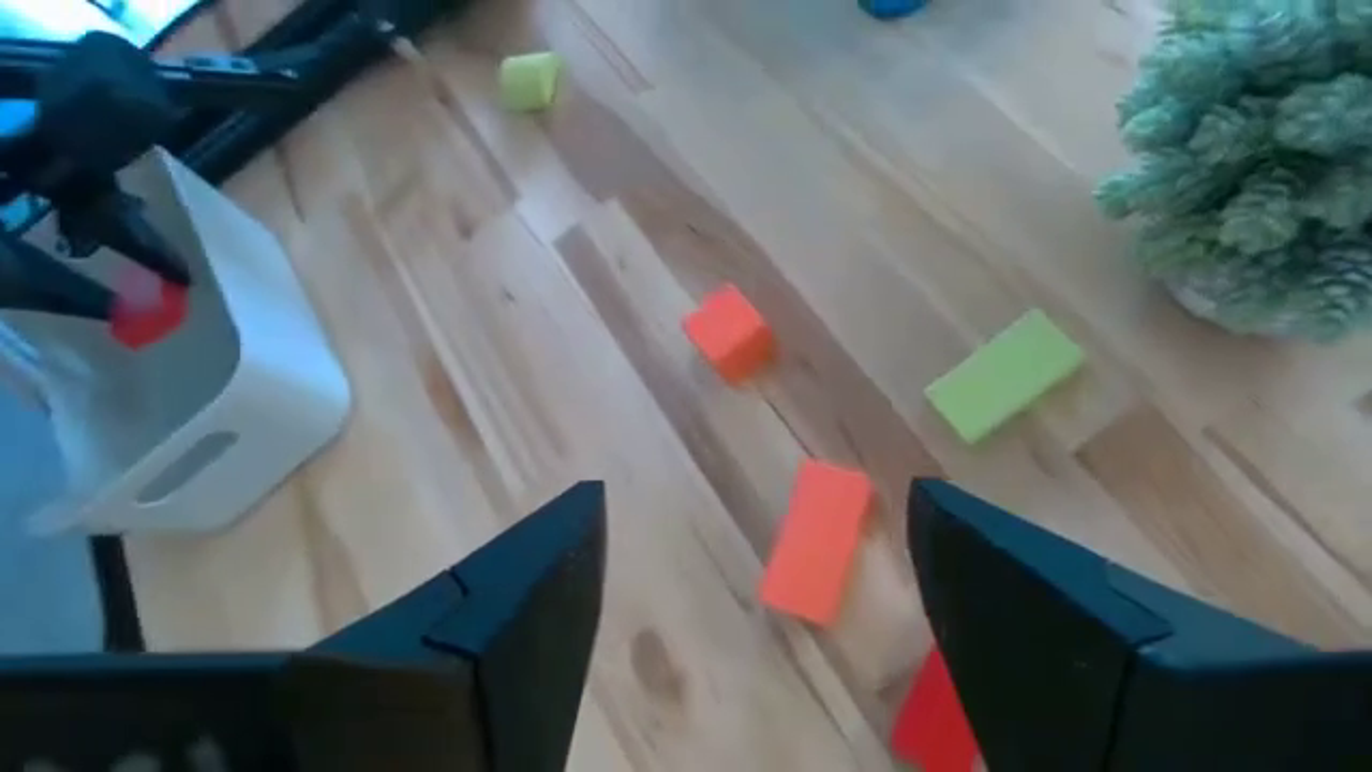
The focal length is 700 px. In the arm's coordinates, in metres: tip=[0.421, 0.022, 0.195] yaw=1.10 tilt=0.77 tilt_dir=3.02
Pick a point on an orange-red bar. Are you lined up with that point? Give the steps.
Orange-red bar: pixel (815, 541)
Spot straight below the gripper: (878, 593)
Gap right in the picture ≈ -0.021 m
Gap up in the picture ≈ 0.019 m
Picture right, in the arm's axes = (cos(yaw), sin(yaw)) = (cos(1.10), sin(1.10)) = (0.454, 0.891)
Picture up, in the arm's axes = (-sin(yaw), cos(yaw)) = (-0.891, 0.454)
Move = gap right · picture right + gap up · picture up = -0.021 · (0.454, 0.891) + 0.019 · (-0.891, 0.454) = (-0.026, -0.010) m
Target = tip + move = (0.421, 0.022) + (-0.026, -0.010) = (0.395, 0.012) m
Length of the move = √((-0.026)² + (-0.010)²) = 0.028 m
Lined up (within 0.02 m)? 0.028 ≥ 0.02, so no
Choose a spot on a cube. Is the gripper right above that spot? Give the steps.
Cube: pixel (729, 333)
Spot straight below the gripper: (878, 593)
Gap right in the picture ≈ -0.054 m
Gap up in the picture ≈ 0.112 m
Picture right, in the arm's axes = (cos(yaw), sin(yaw)) = (cos(1.10), sin(1.10)) = (0.454, 0.891)
Picture up, in the arm's axes = (-sin(yaw), cos(yaw)) = (-0.891, 0.454)
Move = gap right · picture right + gap up · picture up = -0.054 · (0.454, 0.891) + 0.112 · (-0.891, 0.454) = (-0.124, 0.003) m
Target = tip + move = (0.421, 0.022) + (-0.124, 0.003) = (0.297, 0.025) m
Length of the move = √((-0.124)² + 0.003²) = 0.124 m
Lined up (within 0.02 m)? 0.124 ≥ 0.02, so no
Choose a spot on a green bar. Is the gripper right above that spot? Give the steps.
Green bar: pixel (1002, 378)
Spot straight below the gripper: (878, 593)
Gap right in the picture ≈ 0.058 m
Gap up in the picture ≈ 0.084 m
Picture right, in the arm's axes = (cos(yaw), sin(yaw)) = (cos(1.10), sin(1.10)) = (0.454, 0.891)
Picture up, in the arm's axes = (-sin(yaw), cos(yaw)) = (-0.891, 0.454)
Move = gap right · picture right + gap up · picture up = 0.058 · (0.454, 0.891) + 0.084 · (-0.891, 0.454) = (-0.049, 0.090) m
Target = tip + move = (0.421, 0.022) + (-0.049, 0.090) = (0.372, 0.112) m
Length of the move = √((-0.049)² + 0.090²) = 0.102 m
Lined up (within 0.02 m)? 0.102 ≥ 0.02, so no
